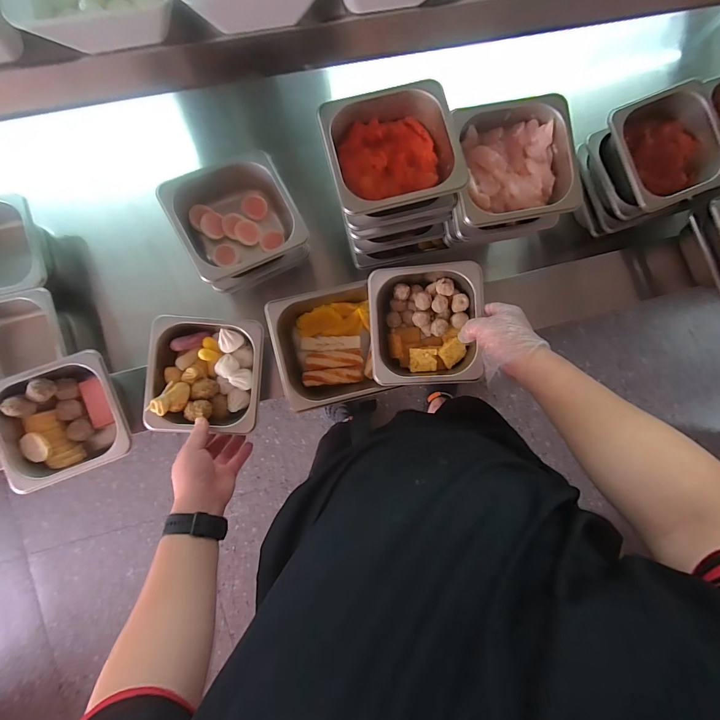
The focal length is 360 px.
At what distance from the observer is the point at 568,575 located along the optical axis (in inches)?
8.67

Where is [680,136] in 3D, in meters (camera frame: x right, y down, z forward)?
(0.556, -0.387, 0.621)

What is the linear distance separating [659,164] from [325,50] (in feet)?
2.493

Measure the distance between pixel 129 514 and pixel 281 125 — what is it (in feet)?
4.687

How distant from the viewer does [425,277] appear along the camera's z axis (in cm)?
56.5

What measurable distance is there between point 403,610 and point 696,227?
0.811 metres

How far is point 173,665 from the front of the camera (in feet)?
1.160

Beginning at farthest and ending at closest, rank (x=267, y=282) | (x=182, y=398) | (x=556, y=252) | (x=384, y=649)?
1. (x=556, y=252)
2. (x=267, y=282)
3. (x=182, y=398)
4. (x=384, y=649)

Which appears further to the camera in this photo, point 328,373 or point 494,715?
point 328,373

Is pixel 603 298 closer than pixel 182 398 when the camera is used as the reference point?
No

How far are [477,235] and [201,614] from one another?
60.5 cm

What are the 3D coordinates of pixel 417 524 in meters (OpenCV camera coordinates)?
(0.044, 0.127, 0.277)

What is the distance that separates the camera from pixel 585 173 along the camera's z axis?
662 mm

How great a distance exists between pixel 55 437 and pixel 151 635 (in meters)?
0.350

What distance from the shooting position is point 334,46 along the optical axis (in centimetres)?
85.6

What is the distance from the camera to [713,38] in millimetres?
1137

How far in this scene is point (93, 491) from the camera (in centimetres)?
132.7

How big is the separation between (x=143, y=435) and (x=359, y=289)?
1174 mm

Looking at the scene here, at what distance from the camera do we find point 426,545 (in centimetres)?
25.9

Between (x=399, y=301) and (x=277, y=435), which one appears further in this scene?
(x=277, y=435)

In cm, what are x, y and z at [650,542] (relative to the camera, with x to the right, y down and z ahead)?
(26.3, 16.5, 32.5)

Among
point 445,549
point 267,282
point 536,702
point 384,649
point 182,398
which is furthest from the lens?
point 267,282

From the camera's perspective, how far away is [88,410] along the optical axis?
1.818ft
